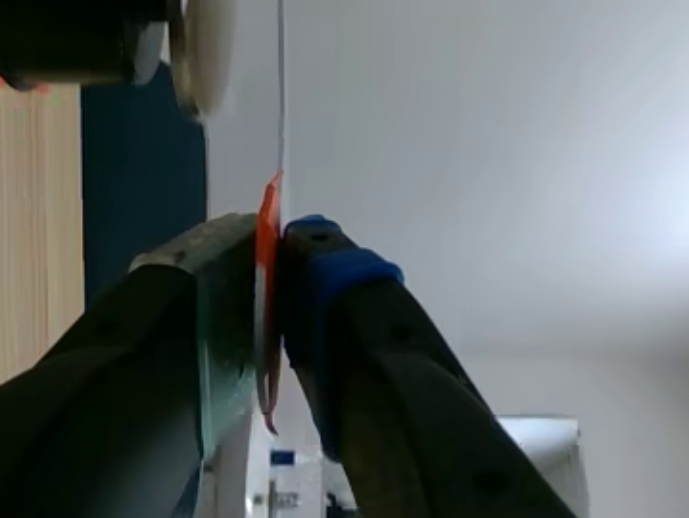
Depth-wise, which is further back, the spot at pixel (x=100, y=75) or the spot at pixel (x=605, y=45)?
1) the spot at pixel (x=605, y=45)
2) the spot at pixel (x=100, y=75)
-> 1) the spot at pixel (x=605, y=45)
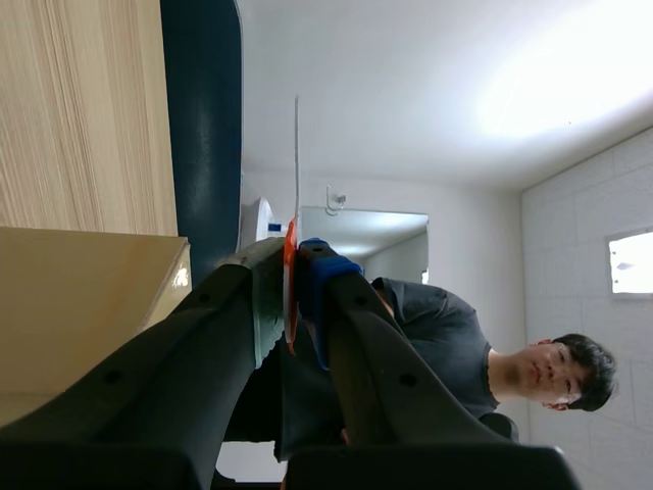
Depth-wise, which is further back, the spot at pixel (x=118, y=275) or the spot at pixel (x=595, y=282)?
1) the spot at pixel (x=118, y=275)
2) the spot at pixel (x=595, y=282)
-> 2) the spot at pixel (x=595, y=282)
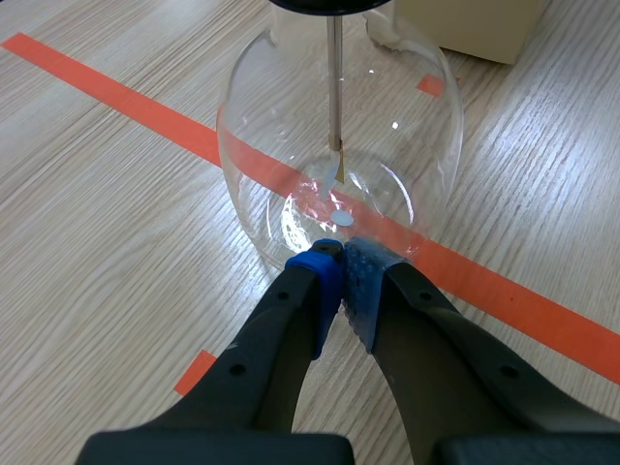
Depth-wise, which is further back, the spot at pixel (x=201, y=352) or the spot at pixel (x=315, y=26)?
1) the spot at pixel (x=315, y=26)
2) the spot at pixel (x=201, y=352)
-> 2) the spot at pixel (x=201, y=352)
